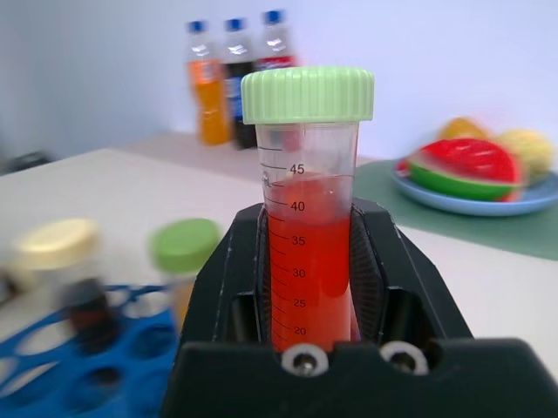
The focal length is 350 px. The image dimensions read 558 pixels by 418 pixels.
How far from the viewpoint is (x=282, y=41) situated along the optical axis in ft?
2.042

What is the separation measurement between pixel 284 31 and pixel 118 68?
22.64 inches

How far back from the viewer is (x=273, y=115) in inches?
3.13

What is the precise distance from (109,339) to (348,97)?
205 mm

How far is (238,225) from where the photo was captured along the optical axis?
0.293ft

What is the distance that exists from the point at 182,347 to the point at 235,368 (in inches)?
0.45

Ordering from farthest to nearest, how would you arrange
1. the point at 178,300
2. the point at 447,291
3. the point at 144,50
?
the point at 144,50 → the point at 178,300 → the point at 447,291

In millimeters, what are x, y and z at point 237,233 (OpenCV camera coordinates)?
(-9, 7, 85)

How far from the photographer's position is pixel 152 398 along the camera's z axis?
183 mm

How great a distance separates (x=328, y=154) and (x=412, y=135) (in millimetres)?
550

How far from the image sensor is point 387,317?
6.8 centimetres

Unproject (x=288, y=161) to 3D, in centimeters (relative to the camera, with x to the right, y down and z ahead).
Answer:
(0.3, -1.1, 8.5)

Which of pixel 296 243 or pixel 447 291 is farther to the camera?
pixel 296 243

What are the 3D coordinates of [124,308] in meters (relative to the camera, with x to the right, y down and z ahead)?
(-0.104, 0.070, 0.234)

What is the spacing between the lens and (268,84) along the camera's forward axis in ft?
0.254

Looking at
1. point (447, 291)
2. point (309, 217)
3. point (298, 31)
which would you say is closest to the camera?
point (447, 291)

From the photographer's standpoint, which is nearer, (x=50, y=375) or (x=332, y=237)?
(x=332, y=237)

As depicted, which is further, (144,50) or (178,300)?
(144,50)

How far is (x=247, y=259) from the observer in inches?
2.92

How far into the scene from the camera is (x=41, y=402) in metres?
0.181

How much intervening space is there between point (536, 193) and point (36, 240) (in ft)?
1.614

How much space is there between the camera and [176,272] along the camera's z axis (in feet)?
0.557

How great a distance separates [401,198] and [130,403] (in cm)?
40.2
